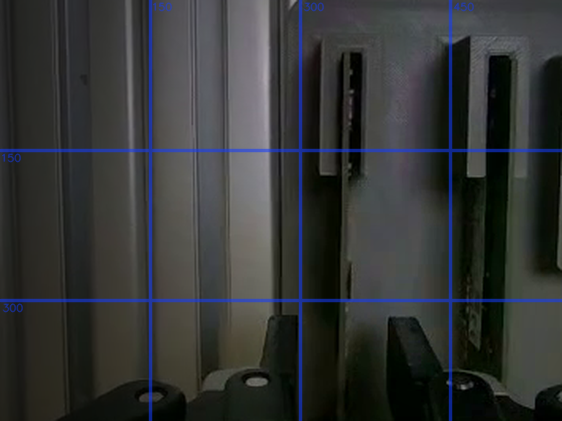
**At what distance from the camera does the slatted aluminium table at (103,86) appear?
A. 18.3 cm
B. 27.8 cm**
A

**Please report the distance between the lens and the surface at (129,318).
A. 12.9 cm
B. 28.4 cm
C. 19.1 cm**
C

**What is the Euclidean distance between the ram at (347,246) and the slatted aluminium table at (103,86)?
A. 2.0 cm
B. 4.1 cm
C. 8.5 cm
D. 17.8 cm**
C

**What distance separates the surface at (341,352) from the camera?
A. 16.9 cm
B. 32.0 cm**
A

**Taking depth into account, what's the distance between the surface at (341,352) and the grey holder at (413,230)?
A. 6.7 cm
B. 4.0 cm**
B

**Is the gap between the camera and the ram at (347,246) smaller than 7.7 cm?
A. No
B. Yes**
A

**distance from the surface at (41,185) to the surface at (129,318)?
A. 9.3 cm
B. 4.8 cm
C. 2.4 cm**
B

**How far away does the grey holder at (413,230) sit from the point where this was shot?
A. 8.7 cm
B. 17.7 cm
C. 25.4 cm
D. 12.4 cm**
B

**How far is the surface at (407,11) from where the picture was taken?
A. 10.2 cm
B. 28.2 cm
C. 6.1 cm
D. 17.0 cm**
D

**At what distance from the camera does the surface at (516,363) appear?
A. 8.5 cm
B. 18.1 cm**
B

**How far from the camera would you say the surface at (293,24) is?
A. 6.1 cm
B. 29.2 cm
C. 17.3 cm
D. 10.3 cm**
C

